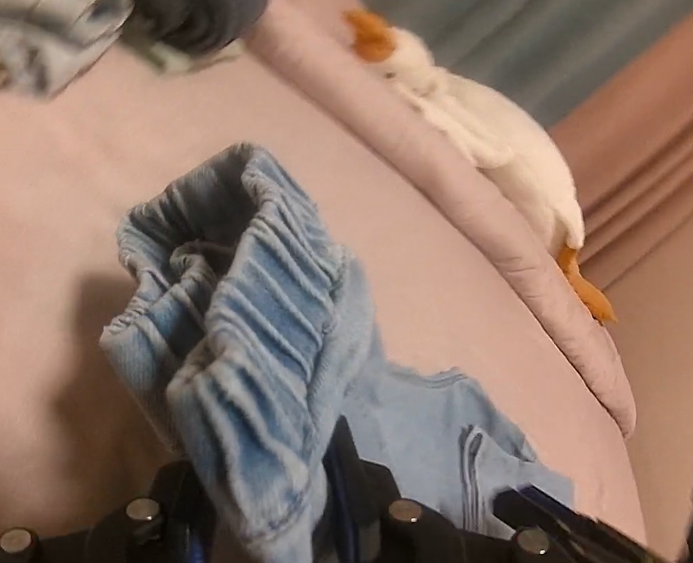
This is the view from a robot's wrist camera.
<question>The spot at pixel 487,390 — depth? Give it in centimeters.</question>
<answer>I'd estimate 39.8cm.</answer>
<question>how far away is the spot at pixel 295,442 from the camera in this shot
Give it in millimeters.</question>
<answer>81mm.</answer>
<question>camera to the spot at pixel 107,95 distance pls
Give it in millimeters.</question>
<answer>Depth: 254mm.</answer>
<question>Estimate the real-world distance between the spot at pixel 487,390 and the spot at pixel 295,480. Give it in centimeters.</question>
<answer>They're about 35.8cm apart.</answer>
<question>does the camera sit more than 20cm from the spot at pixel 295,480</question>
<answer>No</answer>
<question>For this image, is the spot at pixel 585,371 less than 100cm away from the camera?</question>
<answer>Yes</answer>
